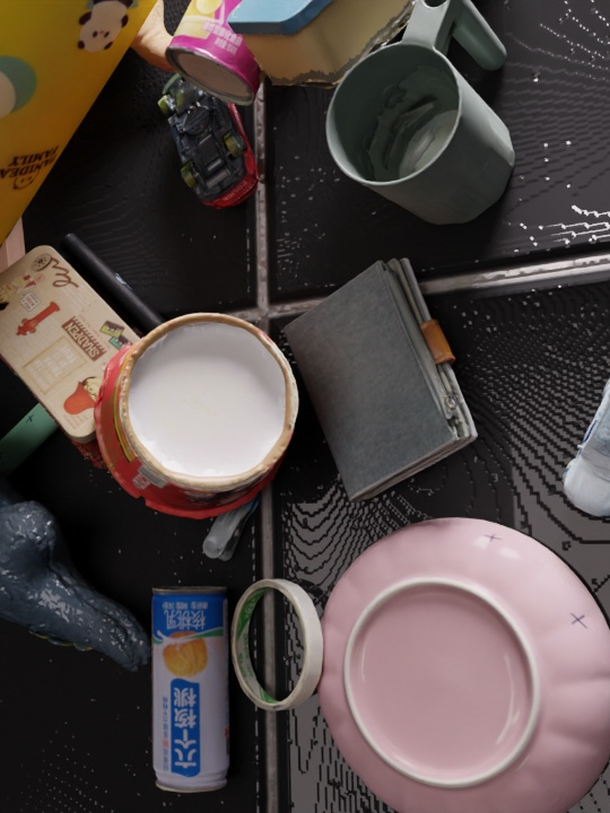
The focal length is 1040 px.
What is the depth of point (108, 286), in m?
0.804
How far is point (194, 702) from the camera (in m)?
0.692
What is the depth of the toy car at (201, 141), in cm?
75.8
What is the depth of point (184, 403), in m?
0.612
